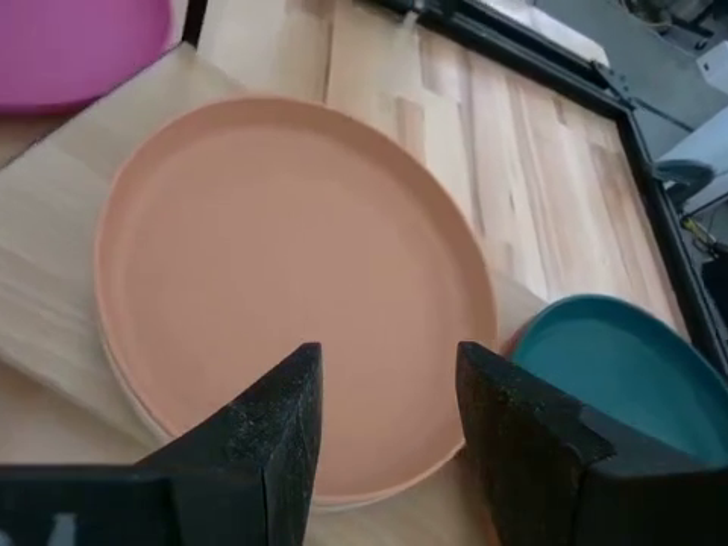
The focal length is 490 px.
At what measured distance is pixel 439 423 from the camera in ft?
0.73

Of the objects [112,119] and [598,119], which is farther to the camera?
[598,119]

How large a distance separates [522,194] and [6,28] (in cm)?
40.3

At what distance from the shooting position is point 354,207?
0.27m

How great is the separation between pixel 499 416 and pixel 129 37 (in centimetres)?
33.7

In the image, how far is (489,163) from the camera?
1.493ft

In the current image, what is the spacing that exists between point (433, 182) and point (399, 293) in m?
0.06

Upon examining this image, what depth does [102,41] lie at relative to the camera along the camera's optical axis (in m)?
0.30

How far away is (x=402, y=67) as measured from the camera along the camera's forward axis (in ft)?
1.52

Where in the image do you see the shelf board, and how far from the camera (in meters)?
(3, 273), 0.185 meters

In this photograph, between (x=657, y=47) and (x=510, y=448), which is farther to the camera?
(x=657, y=47)

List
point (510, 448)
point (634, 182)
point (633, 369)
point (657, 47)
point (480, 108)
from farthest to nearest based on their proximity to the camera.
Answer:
point (657, 47) > point (634, 182) > point (480, 108) > point (633, 369) > point (510, 448)

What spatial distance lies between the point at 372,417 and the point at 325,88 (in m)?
0.28

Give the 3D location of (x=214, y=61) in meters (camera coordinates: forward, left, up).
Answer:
(0.353, 0.109, 0.154)

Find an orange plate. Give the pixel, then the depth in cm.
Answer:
[276, 273], 24.1 cm

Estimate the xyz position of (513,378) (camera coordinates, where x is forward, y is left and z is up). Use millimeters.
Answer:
(86, -26, -18)

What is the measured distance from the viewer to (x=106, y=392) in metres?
0.18

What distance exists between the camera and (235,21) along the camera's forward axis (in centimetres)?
38.3

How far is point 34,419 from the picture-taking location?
0.667ft
